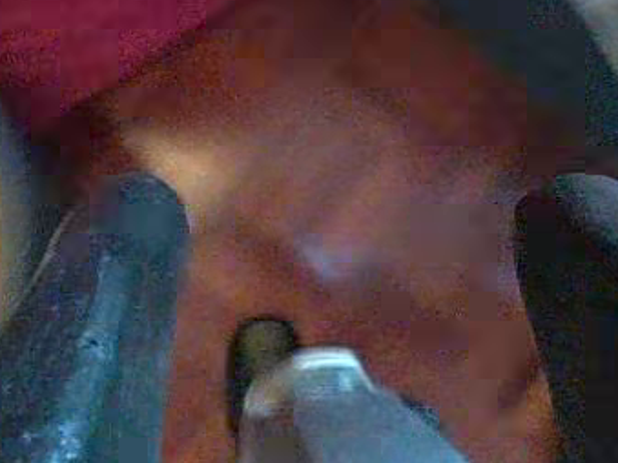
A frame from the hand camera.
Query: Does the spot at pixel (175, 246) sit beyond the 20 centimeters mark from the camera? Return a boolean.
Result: false
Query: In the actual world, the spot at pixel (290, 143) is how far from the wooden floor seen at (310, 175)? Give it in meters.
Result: roughly 0.034 meters
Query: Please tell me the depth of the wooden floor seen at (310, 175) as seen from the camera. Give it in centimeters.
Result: roughly 64.0 centimeters
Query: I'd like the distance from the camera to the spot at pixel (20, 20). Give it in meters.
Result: roughly 0.418 meters
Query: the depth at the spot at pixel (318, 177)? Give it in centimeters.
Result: roughly 64.1 centimeters
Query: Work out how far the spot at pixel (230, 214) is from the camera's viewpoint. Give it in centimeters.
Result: roughly 63.0 centimeters
